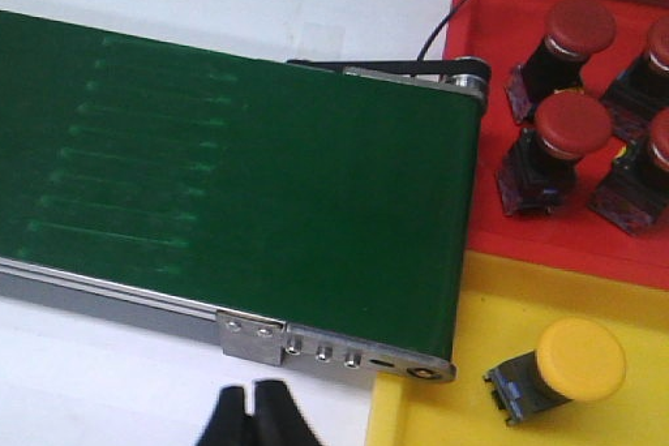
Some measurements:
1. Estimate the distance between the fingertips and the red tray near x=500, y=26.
Something like 43.2 cm.
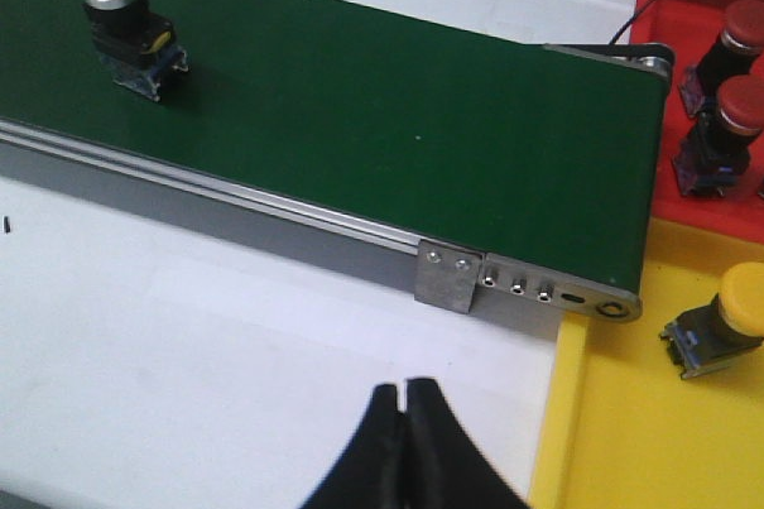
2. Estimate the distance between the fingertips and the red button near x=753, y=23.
Something like 38.6 cm.
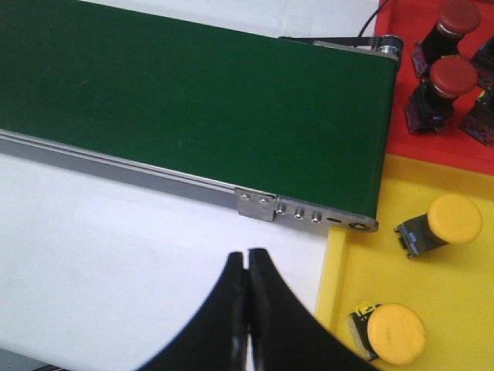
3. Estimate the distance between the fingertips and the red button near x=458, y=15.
Something like 34.9 cm.
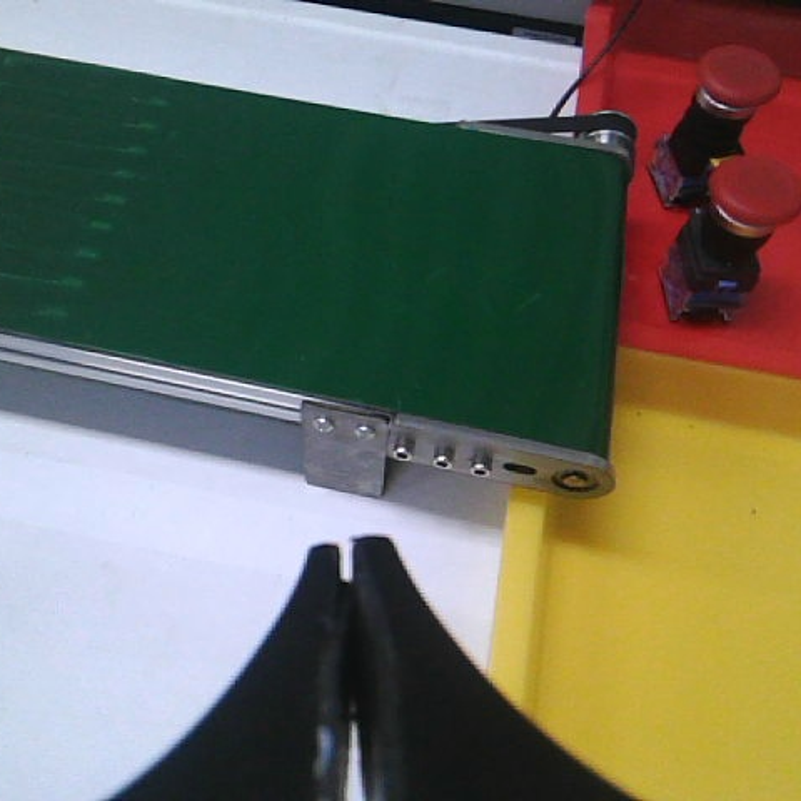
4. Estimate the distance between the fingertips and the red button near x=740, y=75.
Something like 36.2 cm.
